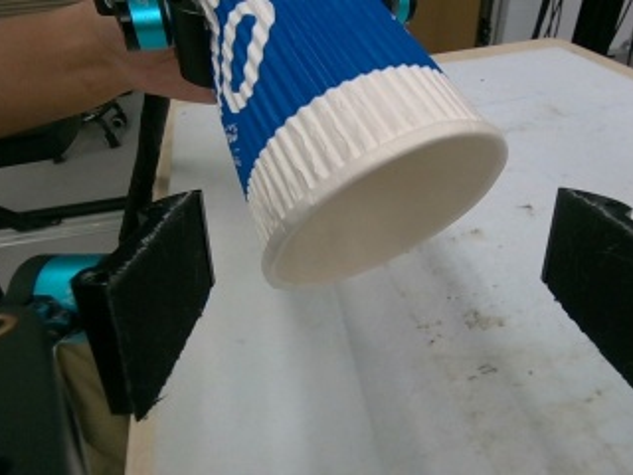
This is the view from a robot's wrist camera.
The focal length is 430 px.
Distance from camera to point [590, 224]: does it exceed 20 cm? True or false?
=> false
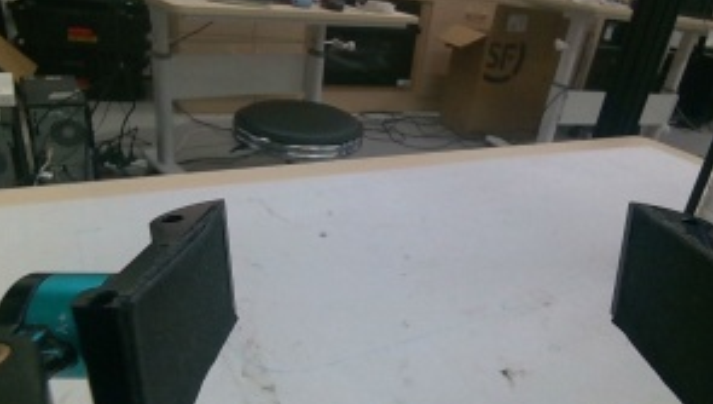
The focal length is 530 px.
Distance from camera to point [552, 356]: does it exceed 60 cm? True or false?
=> false
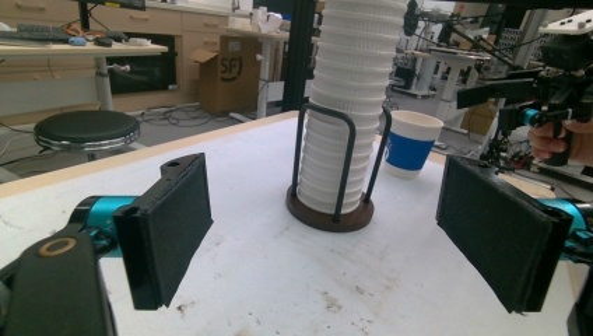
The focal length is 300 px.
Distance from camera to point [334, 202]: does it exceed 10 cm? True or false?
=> true
